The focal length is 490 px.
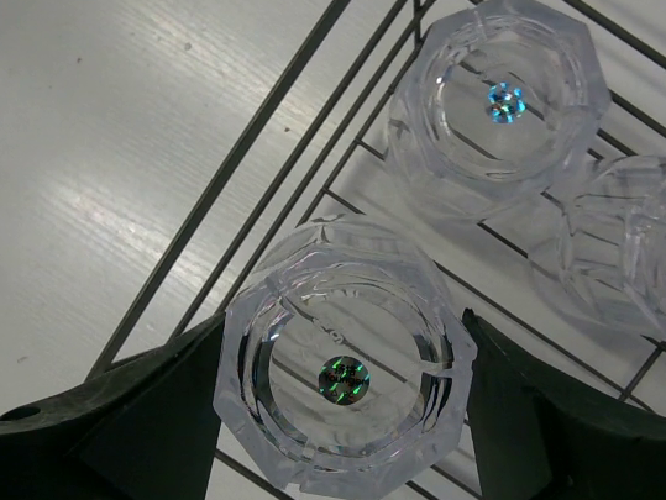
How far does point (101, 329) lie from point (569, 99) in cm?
27.2

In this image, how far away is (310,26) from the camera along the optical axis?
0.271m

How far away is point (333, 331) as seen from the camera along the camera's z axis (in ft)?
0.397

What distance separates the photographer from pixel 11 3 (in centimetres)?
28.9

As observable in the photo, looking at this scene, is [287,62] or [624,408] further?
[287,62]

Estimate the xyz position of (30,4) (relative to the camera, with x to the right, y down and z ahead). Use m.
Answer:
(-0.171, -0.139, 0.288)

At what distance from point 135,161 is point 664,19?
30.2 centimetres

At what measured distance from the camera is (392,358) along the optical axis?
0.121 metres

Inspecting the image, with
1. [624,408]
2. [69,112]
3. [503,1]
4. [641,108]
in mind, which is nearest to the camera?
[624,408]

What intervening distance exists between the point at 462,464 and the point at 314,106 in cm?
22.2

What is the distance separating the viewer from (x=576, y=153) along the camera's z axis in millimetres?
156

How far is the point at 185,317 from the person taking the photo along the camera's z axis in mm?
283

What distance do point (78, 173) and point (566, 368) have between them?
0.302m

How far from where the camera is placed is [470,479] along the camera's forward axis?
0.272 m

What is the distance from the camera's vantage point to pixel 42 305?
11.65 inches

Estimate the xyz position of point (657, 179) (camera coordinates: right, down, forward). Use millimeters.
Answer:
(109, -24, 155)

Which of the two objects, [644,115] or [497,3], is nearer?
[497,3]

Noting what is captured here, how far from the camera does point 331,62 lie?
27.1 centimetres

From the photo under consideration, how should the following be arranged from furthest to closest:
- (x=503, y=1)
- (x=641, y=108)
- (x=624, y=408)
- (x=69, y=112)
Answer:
(x=69, y=112) > (x=641, y=108) > (x=503, y=1) > (x=624, y=408)

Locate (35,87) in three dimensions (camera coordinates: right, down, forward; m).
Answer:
(-0.171, -0.094, 0.290)

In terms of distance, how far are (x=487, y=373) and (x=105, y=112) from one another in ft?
0.865

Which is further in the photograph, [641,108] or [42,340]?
[42,340]
